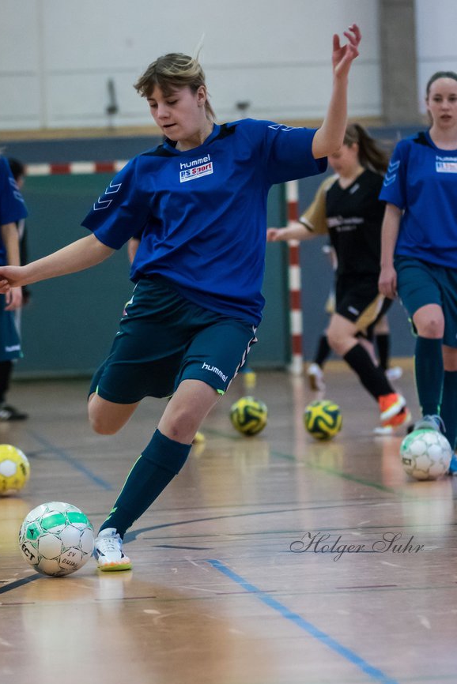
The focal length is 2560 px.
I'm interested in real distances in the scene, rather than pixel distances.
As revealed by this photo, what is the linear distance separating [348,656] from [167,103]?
273 centimetres

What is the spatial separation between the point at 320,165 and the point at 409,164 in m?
3.51

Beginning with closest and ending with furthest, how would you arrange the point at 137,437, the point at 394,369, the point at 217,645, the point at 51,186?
the point at 217,645 → the point at 137,437 → the point at 394,369 → the point at 51,186

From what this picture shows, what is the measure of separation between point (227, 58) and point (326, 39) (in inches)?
43.8

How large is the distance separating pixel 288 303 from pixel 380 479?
632 inches

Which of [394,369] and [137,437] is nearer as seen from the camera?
[137,437]

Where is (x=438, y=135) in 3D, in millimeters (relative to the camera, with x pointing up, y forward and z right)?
(918, 11352, 933)

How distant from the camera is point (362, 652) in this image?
5539 mm

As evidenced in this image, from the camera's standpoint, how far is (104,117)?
1096 inches

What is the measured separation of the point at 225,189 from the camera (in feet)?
25.9

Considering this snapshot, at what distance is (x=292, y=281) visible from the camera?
27.0 meters

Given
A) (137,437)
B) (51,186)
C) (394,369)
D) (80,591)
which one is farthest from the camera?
(51,186)

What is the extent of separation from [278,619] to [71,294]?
66.0 ft

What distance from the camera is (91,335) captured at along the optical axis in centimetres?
2628

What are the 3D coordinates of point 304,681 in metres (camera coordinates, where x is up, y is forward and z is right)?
(-0.68, 5.12, 0.15)

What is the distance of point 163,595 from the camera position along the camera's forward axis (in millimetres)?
6880

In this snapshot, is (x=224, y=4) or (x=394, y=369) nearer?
(x=394, y=369)

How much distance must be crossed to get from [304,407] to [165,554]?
36.4 ft

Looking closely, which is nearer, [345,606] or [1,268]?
[345,606]

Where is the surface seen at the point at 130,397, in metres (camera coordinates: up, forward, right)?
(-0.18, 8.13, -0.31)

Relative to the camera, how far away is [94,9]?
27881 mm

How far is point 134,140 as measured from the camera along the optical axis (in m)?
27.3

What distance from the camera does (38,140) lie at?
27.1 meters
